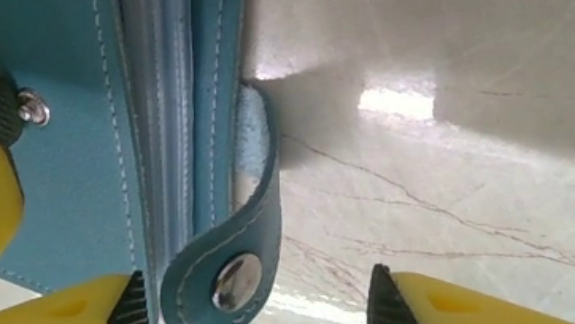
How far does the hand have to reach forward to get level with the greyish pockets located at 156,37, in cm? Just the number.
4.0
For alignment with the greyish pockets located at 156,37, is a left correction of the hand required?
yes
